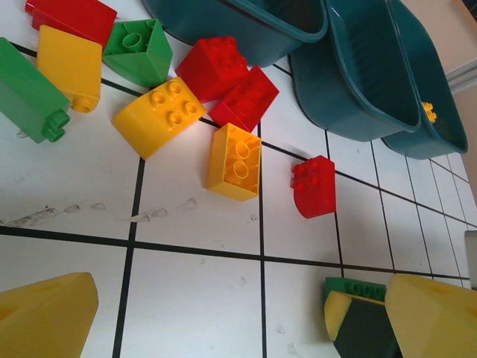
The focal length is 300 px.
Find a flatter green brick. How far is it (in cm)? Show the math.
Location: (138, 52)
Edge pixels: (108, 42), (170, 58)
Size in pixels = sqrt((170 - 108)^2 + (58 - 42)^2) = 64 px
Physical size ≈ 4.0 cm
Distance = focal length * physical size / size in pixels = 300 * 4.0 / 64 = 18.8 cm
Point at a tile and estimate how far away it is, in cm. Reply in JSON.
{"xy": [194, 306], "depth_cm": 18.0}
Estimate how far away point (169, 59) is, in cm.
20.7
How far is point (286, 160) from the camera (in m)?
0.28
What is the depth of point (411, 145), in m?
0.40
